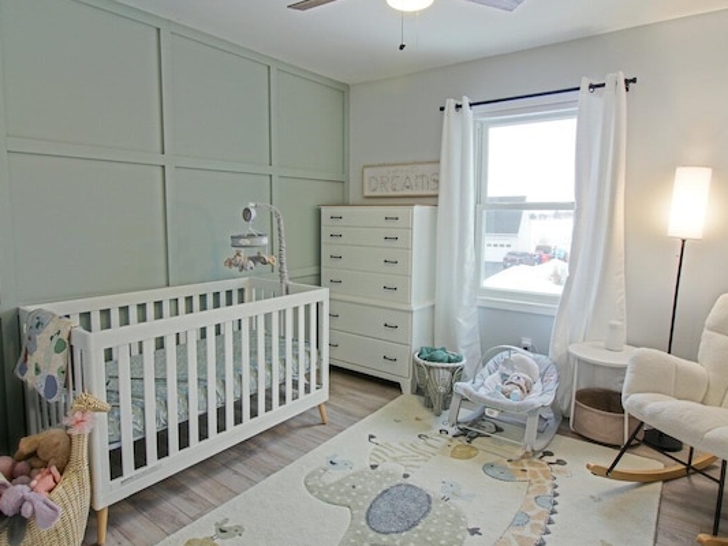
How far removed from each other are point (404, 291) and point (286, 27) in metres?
1.85

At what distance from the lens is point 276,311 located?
8.52 ft

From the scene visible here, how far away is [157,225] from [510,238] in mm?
2388

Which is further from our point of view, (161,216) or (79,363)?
(161,216)

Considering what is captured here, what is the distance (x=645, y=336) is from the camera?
2948mm

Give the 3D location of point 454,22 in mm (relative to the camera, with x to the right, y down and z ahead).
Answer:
(524, -1457, 2760)

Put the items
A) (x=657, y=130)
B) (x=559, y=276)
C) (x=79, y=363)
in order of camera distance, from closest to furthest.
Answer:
1. (x=79, y=363)
2. (x=657, y=130)
3. (x=559, y=276)

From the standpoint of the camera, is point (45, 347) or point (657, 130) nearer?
point (45, 347)

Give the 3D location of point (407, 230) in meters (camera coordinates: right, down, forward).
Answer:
(0.31, -0.30, 3.33)

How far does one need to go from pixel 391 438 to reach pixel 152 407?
1313mm

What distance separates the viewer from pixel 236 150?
3.24 metres

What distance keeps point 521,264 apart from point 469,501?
1841mm

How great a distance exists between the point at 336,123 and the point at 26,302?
8.71 ft

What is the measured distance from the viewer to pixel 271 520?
199cm

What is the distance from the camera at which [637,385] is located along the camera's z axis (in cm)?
227

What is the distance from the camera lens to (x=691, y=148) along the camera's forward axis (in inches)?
107

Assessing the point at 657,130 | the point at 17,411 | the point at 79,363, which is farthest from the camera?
the point at 657,130

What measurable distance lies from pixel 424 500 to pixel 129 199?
2.21 metres

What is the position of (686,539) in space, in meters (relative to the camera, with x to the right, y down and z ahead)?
(1.28, 1.06, 1.90)

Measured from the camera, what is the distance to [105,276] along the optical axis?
8.55ft

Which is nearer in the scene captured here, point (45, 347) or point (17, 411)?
point (45, 347)

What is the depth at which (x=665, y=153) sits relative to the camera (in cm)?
279

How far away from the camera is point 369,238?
3.51m
